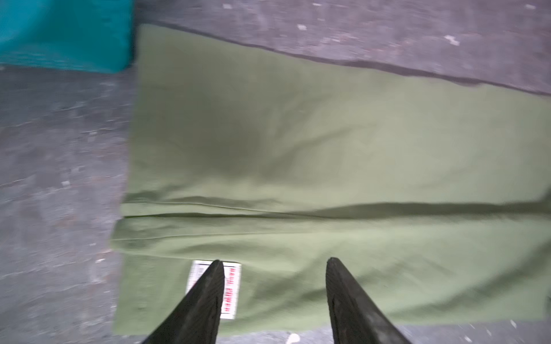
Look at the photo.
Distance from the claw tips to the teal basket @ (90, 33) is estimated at 18 centimeters.
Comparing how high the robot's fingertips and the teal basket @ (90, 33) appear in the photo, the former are lower.
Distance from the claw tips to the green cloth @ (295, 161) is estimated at 11 centimeters.
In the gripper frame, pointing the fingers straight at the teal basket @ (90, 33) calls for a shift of 12 centimeters left and 10 centimeters up.
